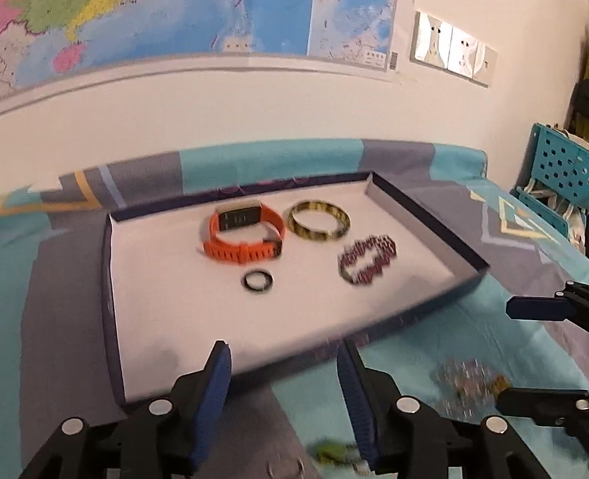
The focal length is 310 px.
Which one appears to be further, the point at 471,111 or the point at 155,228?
the point at 471,111

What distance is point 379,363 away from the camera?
0.187 metres

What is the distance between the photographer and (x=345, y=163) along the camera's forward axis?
1.404 feet

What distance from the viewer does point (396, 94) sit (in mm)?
427

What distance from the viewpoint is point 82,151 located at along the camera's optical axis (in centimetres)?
27.6

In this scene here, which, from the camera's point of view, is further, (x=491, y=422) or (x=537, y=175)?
(x=537, y=175)

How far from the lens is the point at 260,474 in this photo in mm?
122

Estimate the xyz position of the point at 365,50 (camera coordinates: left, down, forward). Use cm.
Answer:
(-10.0, -26.6, 36.4)

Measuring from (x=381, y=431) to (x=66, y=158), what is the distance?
37.3cm

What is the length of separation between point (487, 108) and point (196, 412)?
2.388 ft

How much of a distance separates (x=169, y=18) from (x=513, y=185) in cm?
96.8

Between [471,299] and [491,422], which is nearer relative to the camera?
[491,422]

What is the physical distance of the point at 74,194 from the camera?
27.4 centimetres

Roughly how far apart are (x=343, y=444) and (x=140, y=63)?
0.373m

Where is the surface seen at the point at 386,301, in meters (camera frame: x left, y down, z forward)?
(-0.073, 0.048, 0.232)

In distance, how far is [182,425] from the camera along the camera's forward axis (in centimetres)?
6.7

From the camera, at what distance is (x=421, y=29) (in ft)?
1.209
